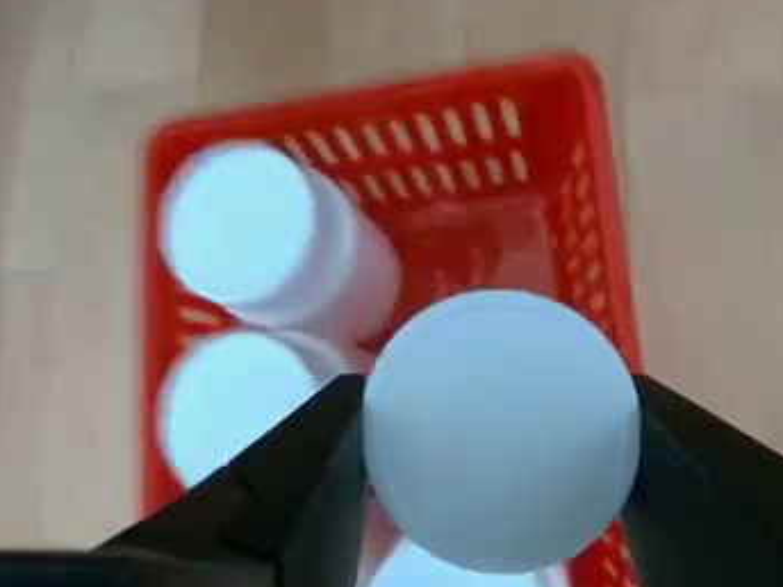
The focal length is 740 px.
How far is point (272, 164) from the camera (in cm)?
15.9
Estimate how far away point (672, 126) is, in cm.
21.2
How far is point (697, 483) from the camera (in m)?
0.076
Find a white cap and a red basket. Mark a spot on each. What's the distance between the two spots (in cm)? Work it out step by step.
White cap: at (501, 415), depth ≈ 9.2 cm
Red basket: at (467, 153), depth ≈ 19.5 cm
Gap across the image ≈ 5.1 cm
Depth gap = 19.5 - 9.2 = 10.3 cm
Straight-line distance = √(gap across the image² + depth gap²) = √(5.1² + 10.3²) = 11.5 cm
